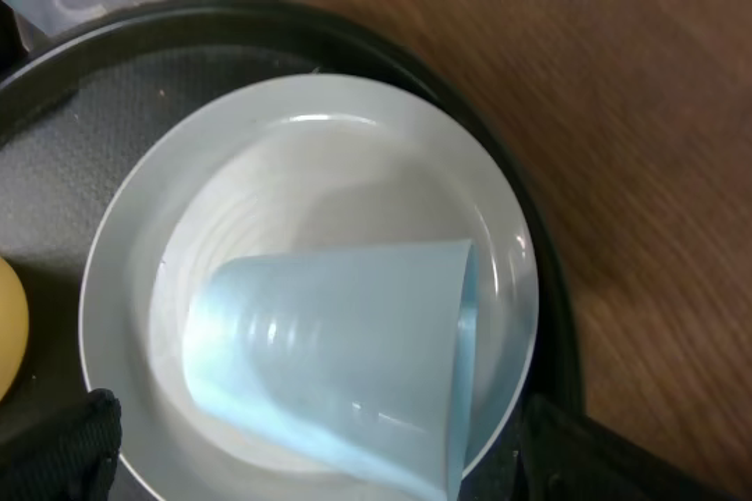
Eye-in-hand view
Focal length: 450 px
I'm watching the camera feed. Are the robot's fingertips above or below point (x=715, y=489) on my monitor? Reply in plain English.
In the image, the robot's fingertips are above point (x=715, y=489).
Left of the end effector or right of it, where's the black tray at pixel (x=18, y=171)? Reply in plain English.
Aligning the TCP with the black tray at pixel (x=18, y=171) requires a shift to the left.
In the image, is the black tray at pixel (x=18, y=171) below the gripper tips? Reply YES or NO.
NO.
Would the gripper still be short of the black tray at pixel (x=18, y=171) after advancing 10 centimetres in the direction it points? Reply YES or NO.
YES
